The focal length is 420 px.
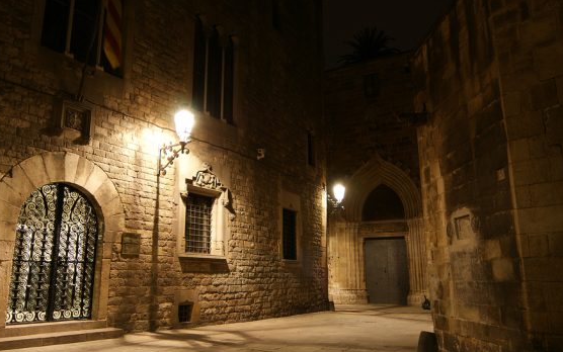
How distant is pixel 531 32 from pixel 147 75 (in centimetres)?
586

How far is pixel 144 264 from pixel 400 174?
983cm

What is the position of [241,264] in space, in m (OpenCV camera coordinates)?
(-0.86, 1.88, 8.85)

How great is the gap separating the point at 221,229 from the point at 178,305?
5.94 feet

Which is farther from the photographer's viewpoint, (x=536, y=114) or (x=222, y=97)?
(x=222, y=97)

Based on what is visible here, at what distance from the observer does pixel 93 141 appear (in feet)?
20.8

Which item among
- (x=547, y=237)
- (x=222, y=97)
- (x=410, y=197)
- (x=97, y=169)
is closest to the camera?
(x=547, y=237)

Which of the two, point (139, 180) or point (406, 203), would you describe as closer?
point (139, 180)

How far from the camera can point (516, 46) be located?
3.98 meters

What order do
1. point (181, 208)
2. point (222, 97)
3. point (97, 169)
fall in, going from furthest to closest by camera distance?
1. point (222, 97)
2. point (181, 208)
3. point (97, 169)

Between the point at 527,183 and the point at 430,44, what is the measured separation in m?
2.42

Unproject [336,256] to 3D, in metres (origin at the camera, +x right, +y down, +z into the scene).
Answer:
(1.87, 2.79, 14.75)

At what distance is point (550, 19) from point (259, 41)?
25.3 feet

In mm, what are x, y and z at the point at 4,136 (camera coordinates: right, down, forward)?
(-3650, -528, 5303)

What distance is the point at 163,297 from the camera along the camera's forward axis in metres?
7.01

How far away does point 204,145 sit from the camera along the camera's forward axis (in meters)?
8.41

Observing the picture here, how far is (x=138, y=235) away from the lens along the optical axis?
674 centimetres

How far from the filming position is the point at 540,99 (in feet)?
12.4

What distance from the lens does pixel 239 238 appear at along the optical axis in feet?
29.3

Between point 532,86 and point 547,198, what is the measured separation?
38.6 inches

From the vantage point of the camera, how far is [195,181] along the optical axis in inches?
315

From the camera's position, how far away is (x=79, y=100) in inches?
243

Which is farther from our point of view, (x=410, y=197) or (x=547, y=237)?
(x=410, y=197)
